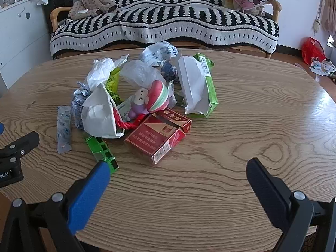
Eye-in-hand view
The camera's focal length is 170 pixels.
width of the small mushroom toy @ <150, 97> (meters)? 0.062 metres.
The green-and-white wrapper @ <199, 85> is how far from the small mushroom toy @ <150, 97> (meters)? 0.089 metres.
